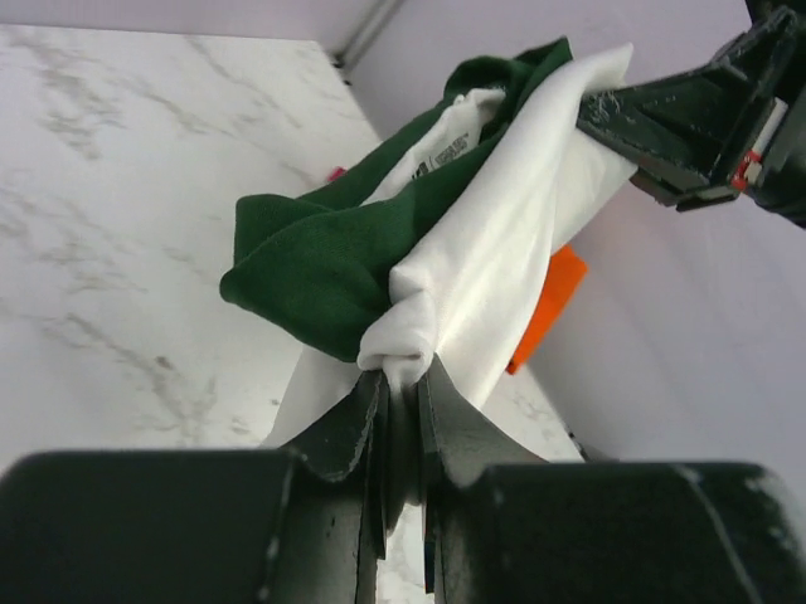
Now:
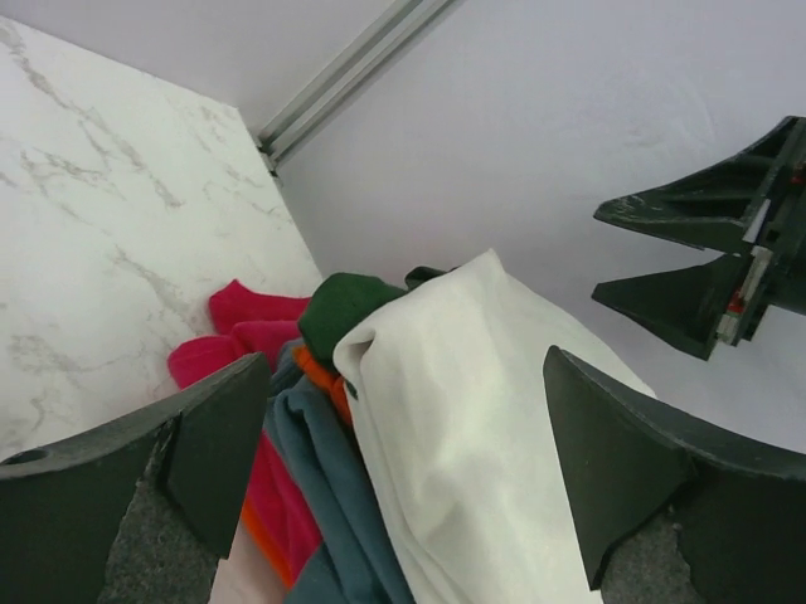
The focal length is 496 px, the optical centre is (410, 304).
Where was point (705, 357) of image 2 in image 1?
moved
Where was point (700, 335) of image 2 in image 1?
moved
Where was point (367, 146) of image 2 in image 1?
[408, 52]
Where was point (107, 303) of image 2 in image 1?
[284, 188]
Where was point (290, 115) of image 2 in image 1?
[352, 35]
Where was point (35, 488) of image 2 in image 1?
on the gripper
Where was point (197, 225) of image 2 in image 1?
[312, 136]
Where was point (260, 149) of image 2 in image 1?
[335, 65]
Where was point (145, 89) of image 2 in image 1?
[265, 51]
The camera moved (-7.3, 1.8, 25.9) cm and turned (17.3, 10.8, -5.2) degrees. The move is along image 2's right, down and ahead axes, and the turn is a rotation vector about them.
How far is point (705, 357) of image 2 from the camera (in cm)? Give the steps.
In image 1: it moved, so can't triangulate
Depth ≈ 32.0 cm
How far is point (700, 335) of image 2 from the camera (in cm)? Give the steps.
In image 1: it moved, so can't triangulate
Depth ≈ 31.7 cm
